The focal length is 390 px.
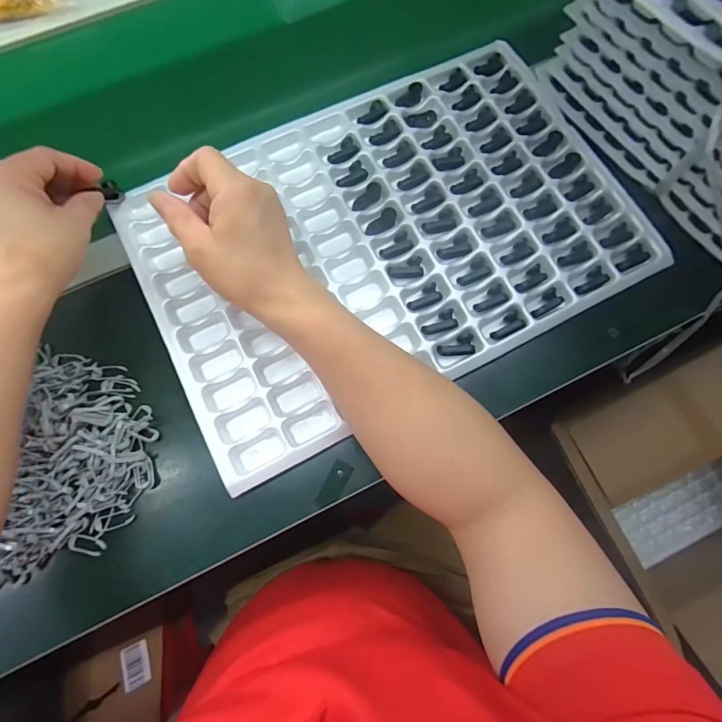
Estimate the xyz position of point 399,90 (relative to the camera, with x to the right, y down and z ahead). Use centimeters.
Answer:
(4.3, -29.8, 43.5)

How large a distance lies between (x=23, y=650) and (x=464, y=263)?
1.852ft

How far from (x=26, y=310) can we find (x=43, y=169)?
12.1 cm

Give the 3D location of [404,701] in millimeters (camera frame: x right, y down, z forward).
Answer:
(26, 205, 238)

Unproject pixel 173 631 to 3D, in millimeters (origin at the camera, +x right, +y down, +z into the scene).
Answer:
(-277, 400, 585)

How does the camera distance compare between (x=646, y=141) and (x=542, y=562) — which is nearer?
(x=542, y=562)

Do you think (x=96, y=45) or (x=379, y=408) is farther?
(x=96, y=45)

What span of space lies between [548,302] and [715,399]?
0.697m

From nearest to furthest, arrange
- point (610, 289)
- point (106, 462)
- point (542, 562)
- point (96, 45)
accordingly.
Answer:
1. point (542, 562)
2. point (106, 462)
3. point (610, 289)
4. point (96, 45)

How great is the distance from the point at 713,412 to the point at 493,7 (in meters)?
0.936

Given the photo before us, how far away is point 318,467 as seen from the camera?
35.9 cm

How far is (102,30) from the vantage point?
0.516 meters

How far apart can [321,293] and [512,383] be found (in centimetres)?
29.6

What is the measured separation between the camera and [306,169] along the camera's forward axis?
42.1 cm

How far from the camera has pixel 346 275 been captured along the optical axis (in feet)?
1.310

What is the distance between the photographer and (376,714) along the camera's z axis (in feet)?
0.770

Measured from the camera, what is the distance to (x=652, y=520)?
0.870m

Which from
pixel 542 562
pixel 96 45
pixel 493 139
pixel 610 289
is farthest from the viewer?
pixel 96 45

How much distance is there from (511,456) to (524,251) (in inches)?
8.14

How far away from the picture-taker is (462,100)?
17.12 inches

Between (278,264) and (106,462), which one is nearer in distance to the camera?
(278,264)

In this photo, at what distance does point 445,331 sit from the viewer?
0.379 meters

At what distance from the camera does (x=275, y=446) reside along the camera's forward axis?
1.181ft
